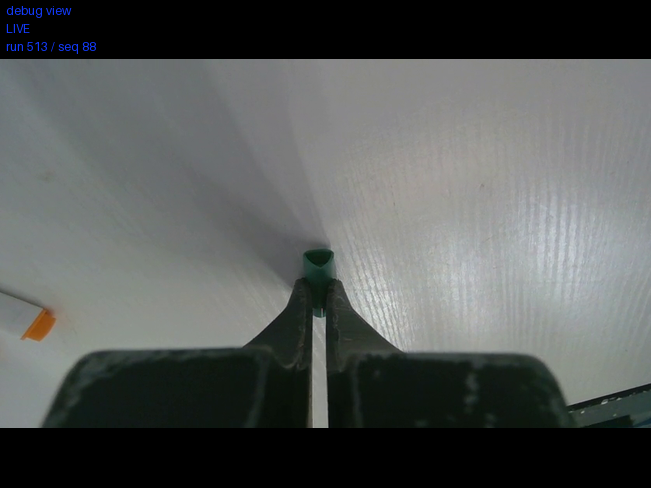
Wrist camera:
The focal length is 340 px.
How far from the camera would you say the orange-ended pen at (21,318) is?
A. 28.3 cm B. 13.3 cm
B
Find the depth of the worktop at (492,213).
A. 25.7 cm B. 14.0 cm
B
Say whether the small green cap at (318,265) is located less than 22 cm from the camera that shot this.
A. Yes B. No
A
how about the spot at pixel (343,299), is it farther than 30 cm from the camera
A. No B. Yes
A
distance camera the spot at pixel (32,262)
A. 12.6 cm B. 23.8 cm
A
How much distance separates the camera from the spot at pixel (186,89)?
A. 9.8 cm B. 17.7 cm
A
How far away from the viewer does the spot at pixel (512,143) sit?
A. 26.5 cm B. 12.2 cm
B
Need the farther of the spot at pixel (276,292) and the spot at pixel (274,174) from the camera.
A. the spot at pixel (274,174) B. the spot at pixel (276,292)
B
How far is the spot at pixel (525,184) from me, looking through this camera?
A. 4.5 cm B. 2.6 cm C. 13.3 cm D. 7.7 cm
C
